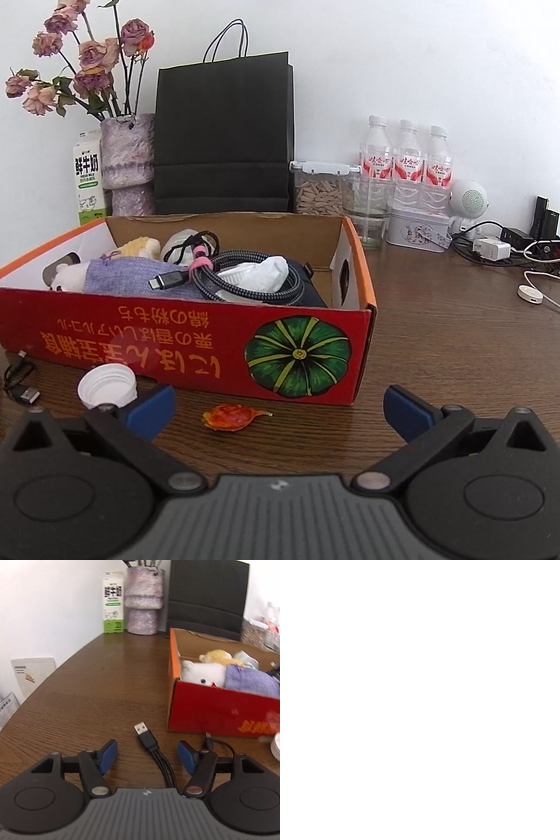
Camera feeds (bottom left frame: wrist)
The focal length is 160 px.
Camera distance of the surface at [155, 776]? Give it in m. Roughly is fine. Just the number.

0.15

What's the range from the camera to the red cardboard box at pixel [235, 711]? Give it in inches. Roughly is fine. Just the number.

6

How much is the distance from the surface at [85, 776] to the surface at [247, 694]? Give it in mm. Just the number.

154

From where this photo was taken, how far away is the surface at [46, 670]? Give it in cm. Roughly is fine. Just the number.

83

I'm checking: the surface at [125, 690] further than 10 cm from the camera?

Yes

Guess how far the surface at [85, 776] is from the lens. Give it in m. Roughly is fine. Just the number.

0.07

